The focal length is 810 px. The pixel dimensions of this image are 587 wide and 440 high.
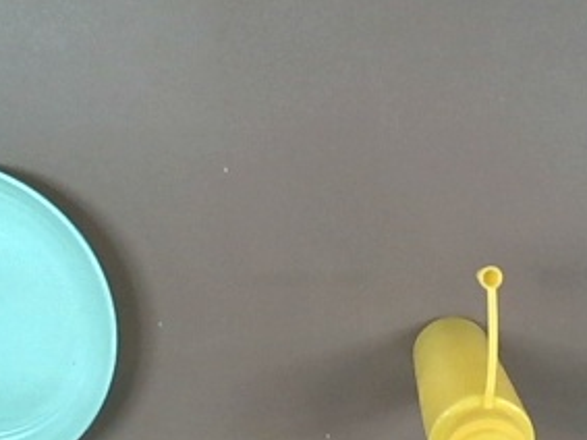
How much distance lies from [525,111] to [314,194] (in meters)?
0.132

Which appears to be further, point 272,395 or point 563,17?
point 272,395

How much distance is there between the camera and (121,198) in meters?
0.486

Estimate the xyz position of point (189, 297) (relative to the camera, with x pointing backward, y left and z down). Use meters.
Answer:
(-0.492, 0.062, 0.048)

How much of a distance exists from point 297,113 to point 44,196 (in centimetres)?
15.8

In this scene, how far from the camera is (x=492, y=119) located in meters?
0.462

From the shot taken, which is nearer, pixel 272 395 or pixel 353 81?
pixel 353 81

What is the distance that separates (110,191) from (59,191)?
1.21 inches

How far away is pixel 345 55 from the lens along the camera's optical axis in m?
0.463

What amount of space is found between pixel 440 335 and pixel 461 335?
0.013 meters

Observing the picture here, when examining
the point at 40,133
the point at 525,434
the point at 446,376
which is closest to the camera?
the point at 525,434

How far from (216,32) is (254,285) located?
148mm

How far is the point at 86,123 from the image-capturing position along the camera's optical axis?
481 mm

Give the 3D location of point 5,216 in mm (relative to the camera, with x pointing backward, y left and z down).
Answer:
(-486, 168, -1)

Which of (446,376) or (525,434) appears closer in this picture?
(525,434)

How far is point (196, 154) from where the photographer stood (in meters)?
0.479

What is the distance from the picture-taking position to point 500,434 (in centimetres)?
33.4

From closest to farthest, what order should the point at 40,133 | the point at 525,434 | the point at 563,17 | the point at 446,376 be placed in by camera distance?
the point at 525,434 < the point at 446,376 < the point at 563,17 < the point at 40,133

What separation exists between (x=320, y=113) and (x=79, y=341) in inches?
7.83

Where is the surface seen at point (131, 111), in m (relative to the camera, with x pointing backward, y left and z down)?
(-0.478, 0.092, -0.062)

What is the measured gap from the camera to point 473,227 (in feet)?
1.547

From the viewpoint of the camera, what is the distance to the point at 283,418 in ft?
1.636

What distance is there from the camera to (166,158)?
1.576ft
